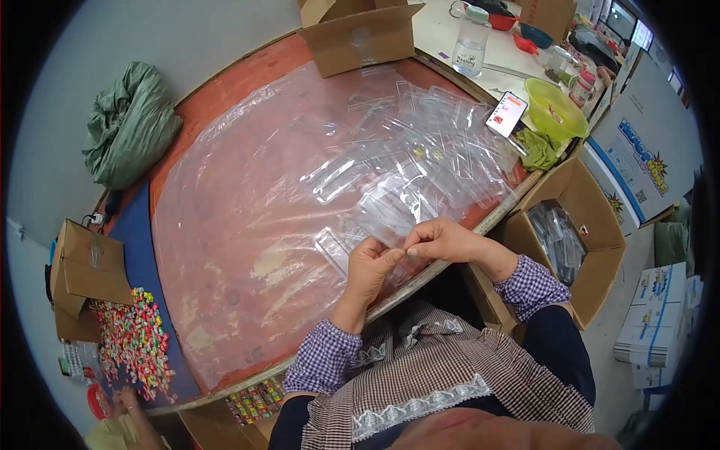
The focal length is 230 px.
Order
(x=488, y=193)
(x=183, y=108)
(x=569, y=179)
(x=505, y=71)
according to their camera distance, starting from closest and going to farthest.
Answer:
(x=488, y=193) → (x=569, y=179) → (x=505, y=71) → (x=183, y=108)

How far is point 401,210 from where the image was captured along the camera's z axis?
441mm

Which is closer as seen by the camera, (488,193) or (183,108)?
(488,193)

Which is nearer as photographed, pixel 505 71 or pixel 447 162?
pixel 447 162

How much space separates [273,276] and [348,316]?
0.650ft

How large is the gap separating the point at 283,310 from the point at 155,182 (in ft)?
2.307

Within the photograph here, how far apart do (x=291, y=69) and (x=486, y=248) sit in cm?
82.6

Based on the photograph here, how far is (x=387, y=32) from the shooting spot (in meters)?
0.492

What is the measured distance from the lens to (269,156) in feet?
1.781

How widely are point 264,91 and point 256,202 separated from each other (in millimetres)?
408

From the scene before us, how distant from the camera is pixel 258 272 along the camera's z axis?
1.472 feet

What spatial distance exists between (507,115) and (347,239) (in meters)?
0.542

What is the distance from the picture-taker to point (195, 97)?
734 mm

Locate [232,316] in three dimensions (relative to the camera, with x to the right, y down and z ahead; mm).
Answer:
(-279, 205, 424)

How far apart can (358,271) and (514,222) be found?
33.8cm

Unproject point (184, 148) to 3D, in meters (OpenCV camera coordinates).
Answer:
(-0.622, -0.268, 0.615)

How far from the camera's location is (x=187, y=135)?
0.639 m

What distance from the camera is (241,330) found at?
1.349ft

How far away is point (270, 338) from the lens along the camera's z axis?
399mm

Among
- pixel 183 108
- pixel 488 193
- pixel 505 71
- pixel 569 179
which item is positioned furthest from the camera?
pixel 183 108

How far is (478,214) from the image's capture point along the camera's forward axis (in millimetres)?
421

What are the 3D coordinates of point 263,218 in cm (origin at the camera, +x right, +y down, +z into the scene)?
(-21.5, -1.3, 48.9)

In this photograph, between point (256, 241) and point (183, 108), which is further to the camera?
point (183, 108)
